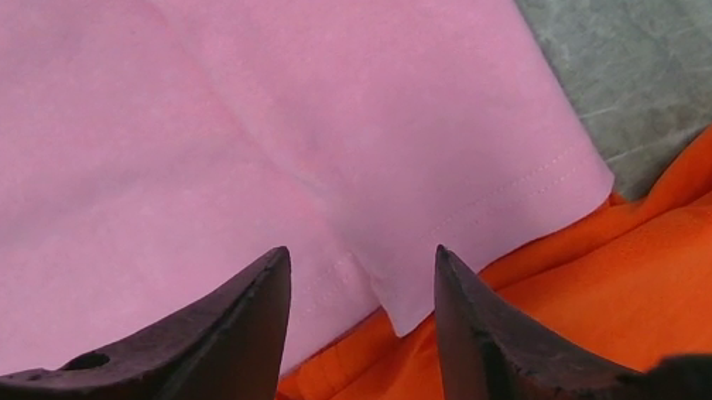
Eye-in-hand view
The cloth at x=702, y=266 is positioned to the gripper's right.
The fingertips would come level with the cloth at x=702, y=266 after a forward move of 13 mm.
